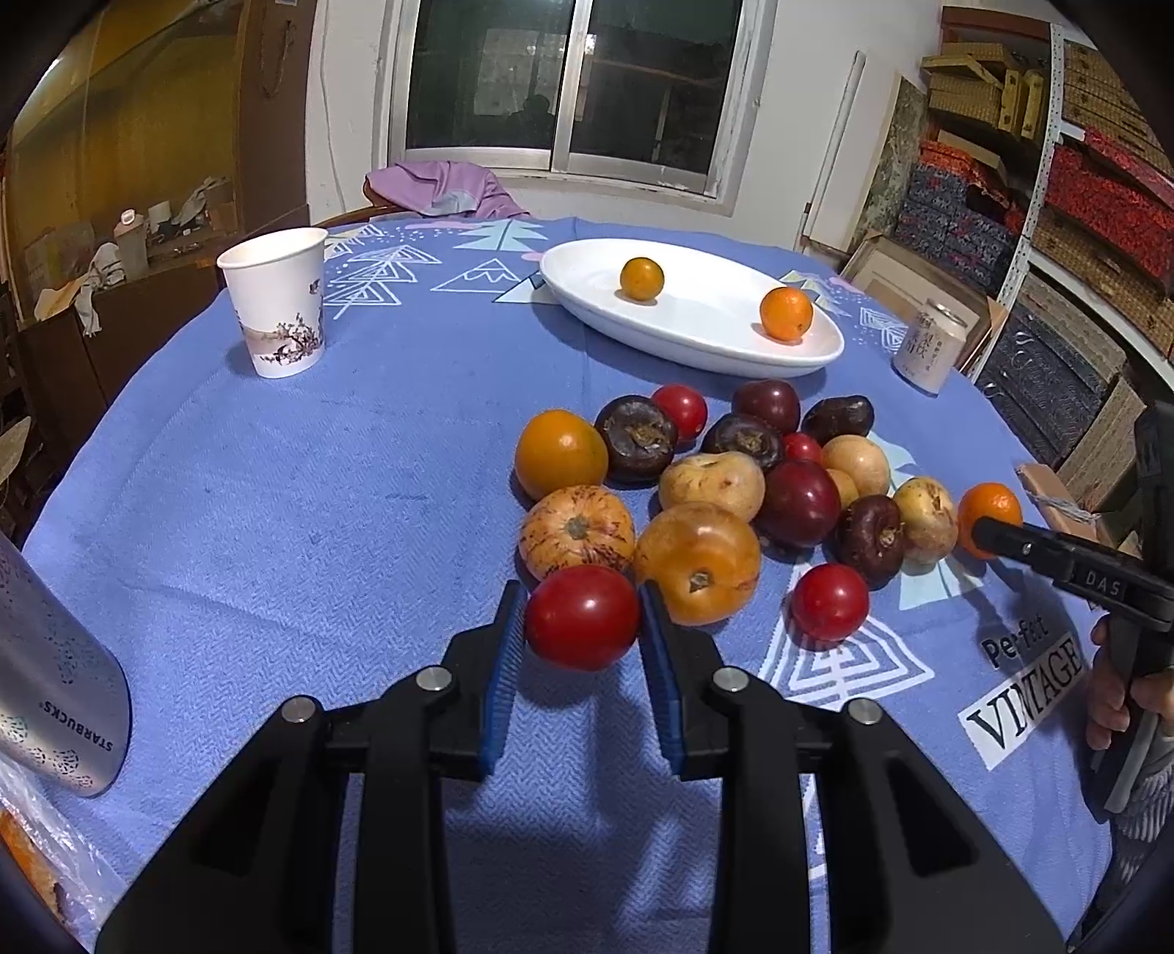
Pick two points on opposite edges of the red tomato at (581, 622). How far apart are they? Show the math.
True size ≈ 2.8 cm
Opposite edges: (578, 670), (586, 563)
Size in pixels = √((586 - 578)² + (670 - 563)²) = 107 px
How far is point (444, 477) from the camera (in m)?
0.196
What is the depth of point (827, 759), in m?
0.058
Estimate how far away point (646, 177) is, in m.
1.259
